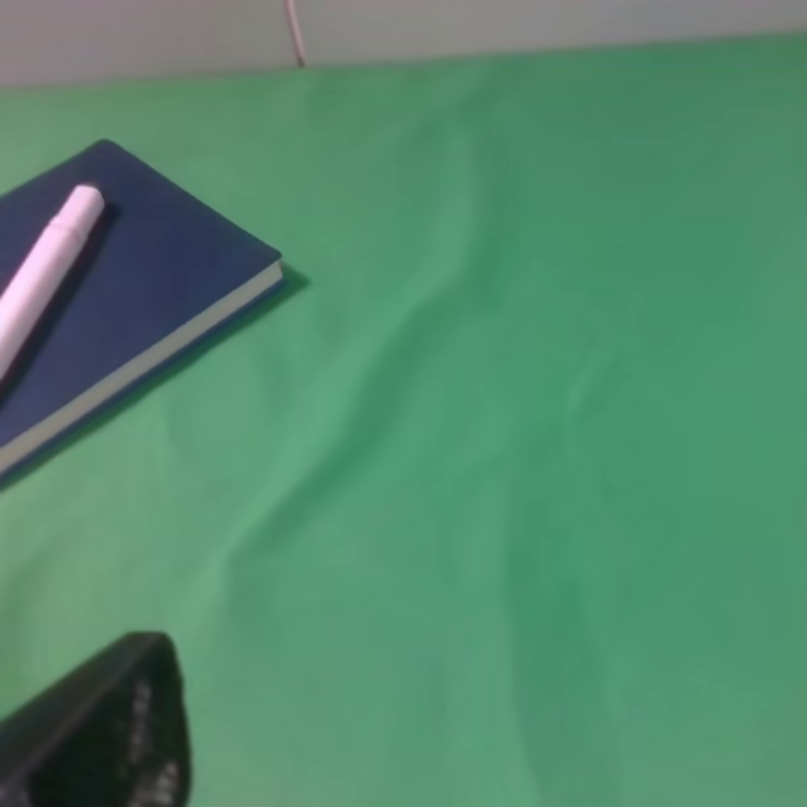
Would a move to the left bring the gripper in line with the navy notebook? True or false?
true
Robot, how far forward along the approach axis is the navy notebook from your fingertips? Give it in cm.
39.2
